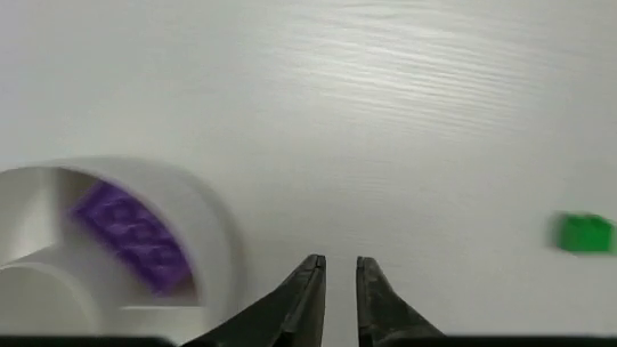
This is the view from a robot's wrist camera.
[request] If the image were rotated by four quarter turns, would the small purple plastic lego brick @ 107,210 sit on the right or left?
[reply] Left.
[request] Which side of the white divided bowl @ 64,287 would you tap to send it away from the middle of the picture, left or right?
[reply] Right.
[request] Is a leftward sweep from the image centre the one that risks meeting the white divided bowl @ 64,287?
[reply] Yes.
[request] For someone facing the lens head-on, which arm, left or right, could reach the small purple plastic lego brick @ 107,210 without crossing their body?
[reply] Right.
